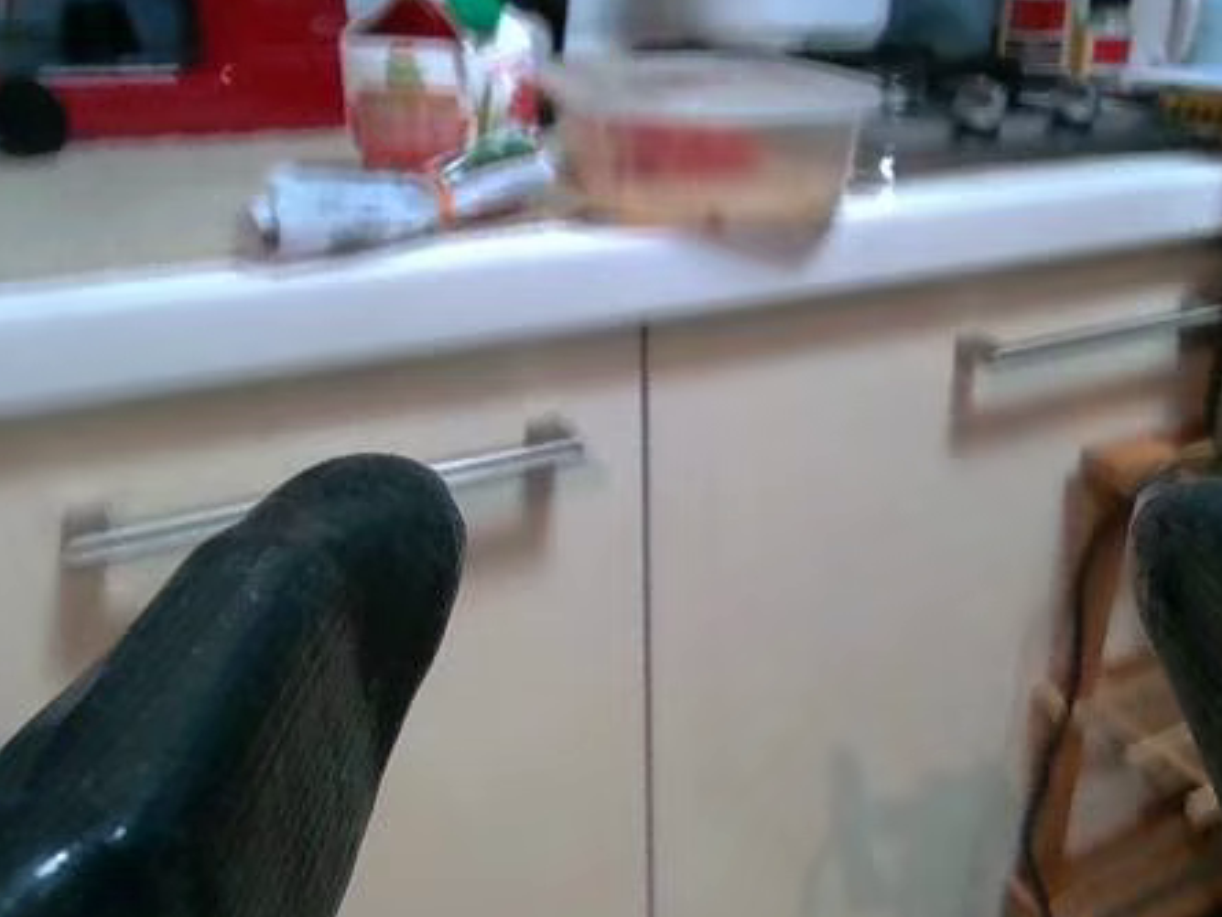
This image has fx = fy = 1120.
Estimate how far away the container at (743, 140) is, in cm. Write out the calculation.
Real size ~ 12.7 cm
Endpoints: (564, 140), (855, 140)
Apparent size = 855 - 564 = 291 px
Depth = focal length * real size / apparent size = 1120 * 12.7 / 291 = 48.9 cm
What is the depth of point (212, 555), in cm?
7.5
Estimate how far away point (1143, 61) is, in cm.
104.1
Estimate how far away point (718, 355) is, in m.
0.53
